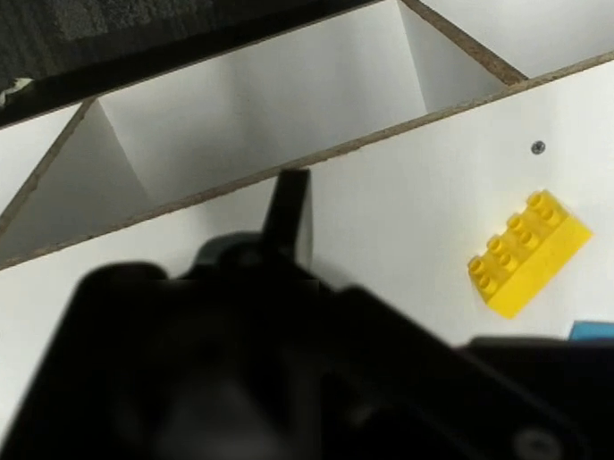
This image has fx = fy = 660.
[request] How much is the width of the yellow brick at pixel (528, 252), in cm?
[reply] 3.9 centimetres
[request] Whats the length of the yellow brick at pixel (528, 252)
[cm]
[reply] 7.3 centimetres
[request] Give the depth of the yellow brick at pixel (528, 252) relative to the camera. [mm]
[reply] 392 millimetres
